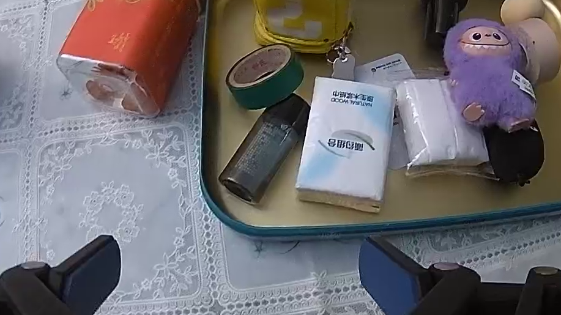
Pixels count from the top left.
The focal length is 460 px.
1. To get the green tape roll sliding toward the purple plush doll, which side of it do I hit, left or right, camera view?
Left
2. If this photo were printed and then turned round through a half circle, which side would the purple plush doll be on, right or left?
Left
